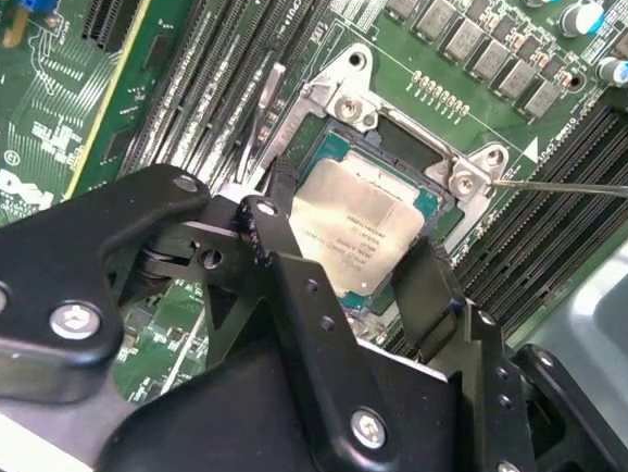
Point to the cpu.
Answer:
(358, 216)

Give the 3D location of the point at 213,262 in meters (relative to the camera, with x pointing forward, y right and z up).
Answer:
(0.108, -0.025, -0.007)

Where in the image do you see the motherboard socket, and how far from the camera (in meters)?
(349, 88), 0.133 meters

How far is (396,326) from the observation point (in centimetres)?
17.3

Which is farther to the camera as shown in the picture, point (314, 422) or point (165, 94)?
point (165, 94)

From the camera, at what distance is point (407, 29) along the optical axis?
0.423ft

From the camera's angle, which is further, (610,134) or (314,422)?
(610,134)

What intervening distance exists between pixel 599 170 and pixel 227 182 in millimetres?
128

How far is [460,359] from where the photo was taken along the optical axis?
100mm

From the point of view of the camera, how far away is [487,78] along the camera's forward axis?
12.9 cm

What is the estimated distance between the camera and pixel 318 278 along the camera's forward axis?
0.091 meters

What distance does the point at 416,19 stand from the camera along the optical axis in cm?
12.7

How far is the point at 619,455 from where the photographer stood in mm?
89

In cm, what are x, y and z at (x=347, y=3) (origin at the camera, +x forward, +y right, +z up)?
(12.7, 1.0, 6.8)

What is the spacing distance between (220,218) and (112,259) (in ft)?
0.118

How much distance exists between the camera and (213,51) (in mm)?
132

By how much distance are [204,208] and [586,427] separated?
102 millimetres

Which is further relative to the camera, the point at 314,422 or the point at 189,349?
the point at 189,349

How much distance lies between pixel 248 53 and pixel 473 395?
11.2 centimetres
